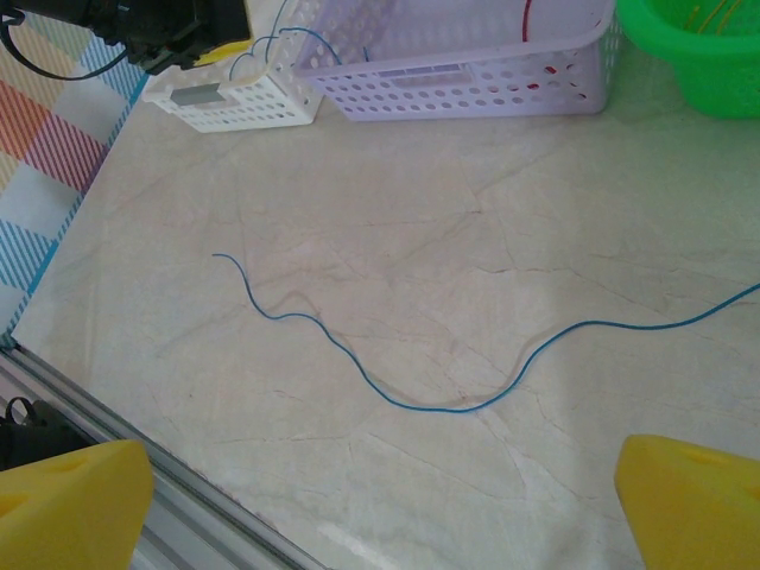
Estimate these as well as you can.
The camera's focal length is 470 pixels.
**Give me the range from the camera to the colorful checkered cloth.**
70.4 cm

